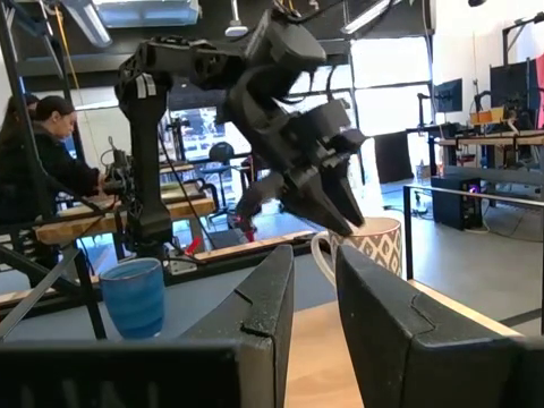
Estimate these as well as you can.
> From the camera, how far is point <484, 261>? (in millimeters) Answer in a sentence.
Seen from the camera, point <484, 261> lies at a depth of 2434 millimeters.
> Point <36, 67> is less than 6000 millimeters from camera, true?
yes
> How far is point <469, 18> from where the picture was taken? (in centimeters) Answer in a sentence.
Looking through the camera, point <469, 18> is about 387.5 centimeters away.
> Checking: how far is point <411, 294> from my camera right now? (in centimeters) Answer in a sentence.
The distance from the camera to point <411, 294> is 7.4 centimeters.
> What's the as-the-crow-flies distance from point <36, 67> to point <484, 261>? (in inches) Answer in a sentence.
The estimated distance from point <484, 261> to point <36, 67> is 138.8 inches.
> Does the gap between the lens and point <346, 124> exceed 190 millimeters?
yes
